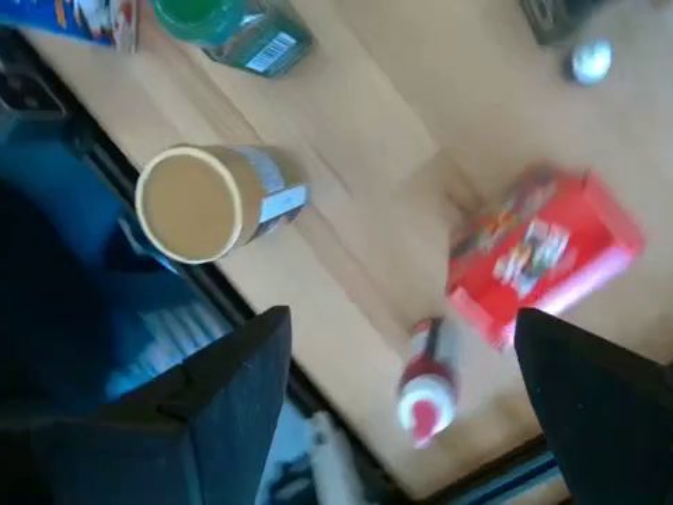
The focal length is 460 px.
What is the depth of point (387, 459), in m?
0.361
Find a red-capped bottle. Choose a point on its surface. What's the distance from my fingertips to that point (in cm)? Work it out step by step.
Where the fingertips would meet: at (408, 328), depth: about 10.9 cm
Red-capped bottle: at (428, 386), depth: about 24.0 cm
Forward = object depth - fingertip depth = 24.0 - 10.9 = 13.1 cm
Right of the fingertips: about 2.3 cm
Down from the fingertips: about 5.3 cm
Total distance = sqrt(forward^2 + right^2 + down^2) = sqrt(13.1^2 + 2.3^2 + 5.3^2) = 14.3 cm
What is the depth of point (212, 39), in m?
0.211
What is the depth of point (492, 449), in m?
0.340
